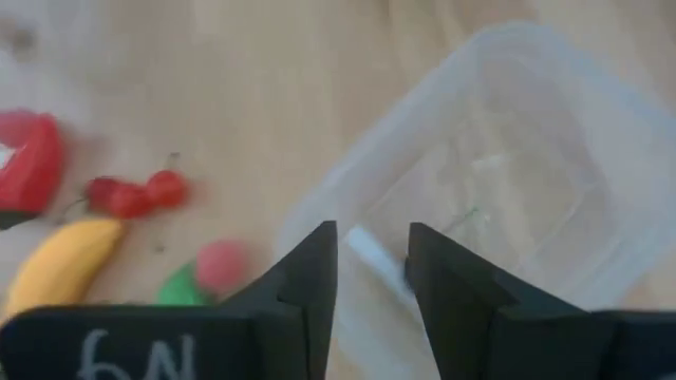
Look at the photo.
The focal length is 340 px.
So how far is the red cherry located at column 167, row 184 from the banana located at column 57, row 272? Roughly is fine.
about 3 inches

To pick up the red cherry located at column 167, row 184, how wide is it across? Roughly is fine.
about 1 inch

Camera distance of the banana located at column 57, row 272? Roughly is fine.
about 8 inches

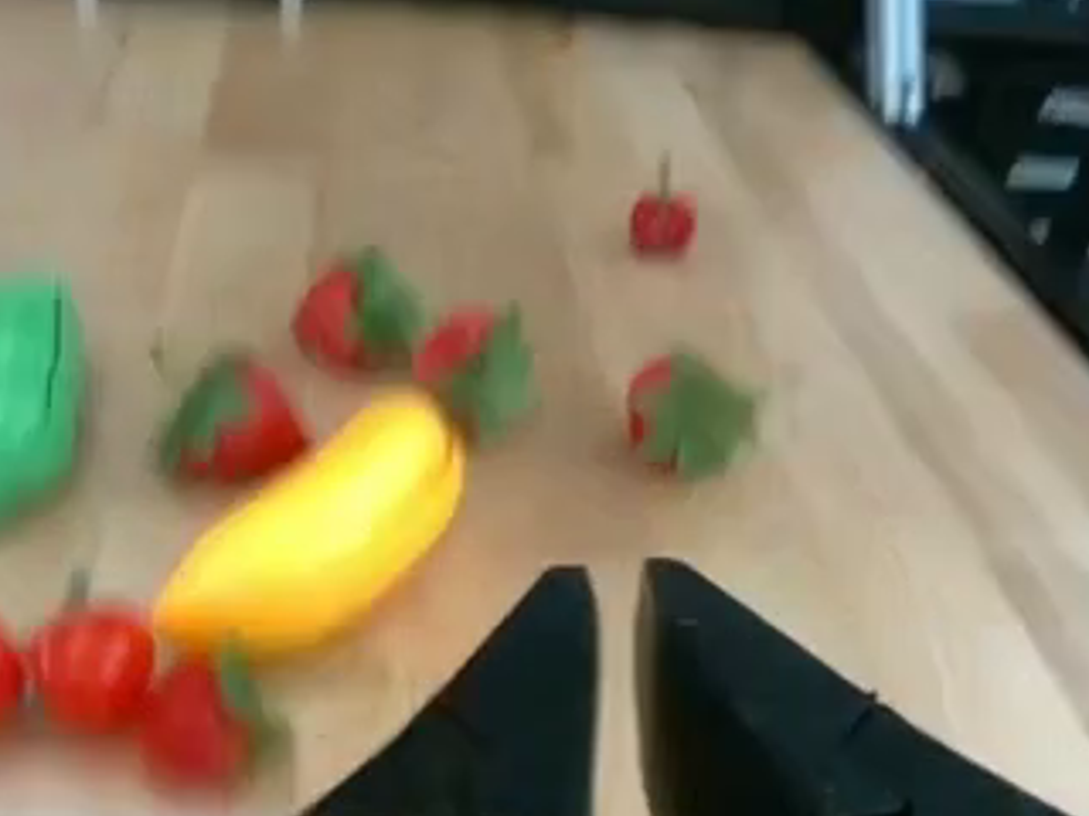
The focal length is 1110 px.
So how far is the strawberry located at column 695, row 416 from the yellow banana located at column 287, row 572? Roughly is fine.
about 5 inches

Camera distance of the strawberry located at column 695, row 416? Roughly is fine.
about 12 inches

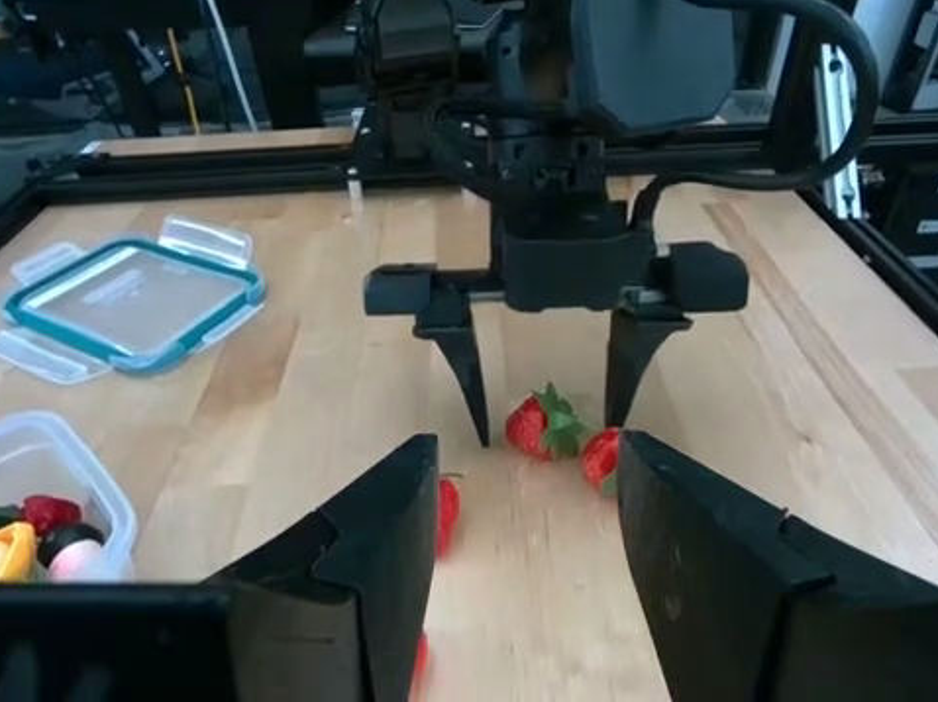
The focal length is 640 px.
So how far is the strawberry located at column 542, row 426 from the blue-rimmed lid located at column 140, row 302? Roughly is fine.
about 13 inches

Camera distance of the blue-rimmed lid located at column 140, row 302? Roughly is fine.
about 18 inches

